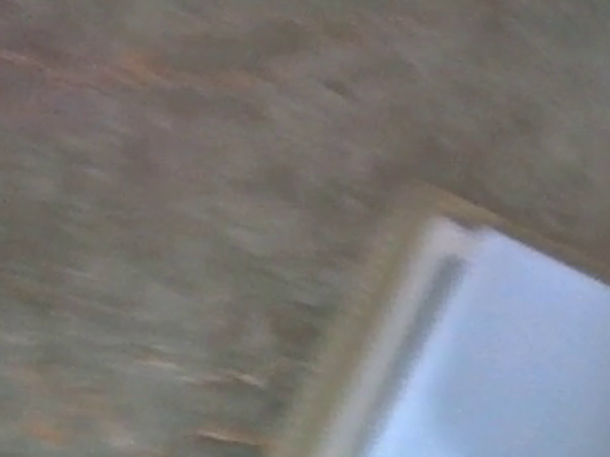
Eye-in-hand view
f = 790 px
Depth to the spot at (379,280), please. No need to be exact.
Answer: The spot at (379,280) lies at roughly 179 mm from the camera.
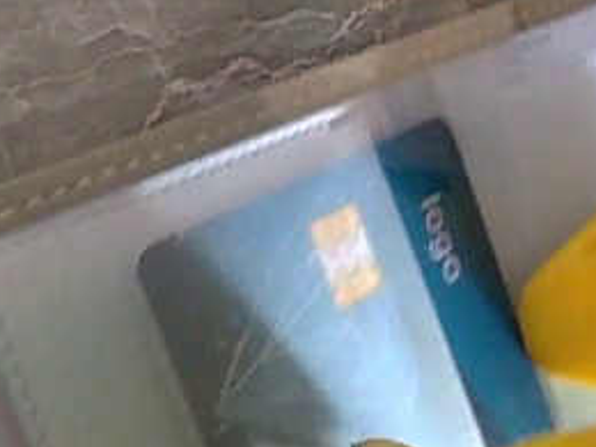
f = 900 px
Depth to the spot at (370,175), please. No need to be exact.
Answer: The spot at (370,175) lies at roughly 117 mm from the camera.
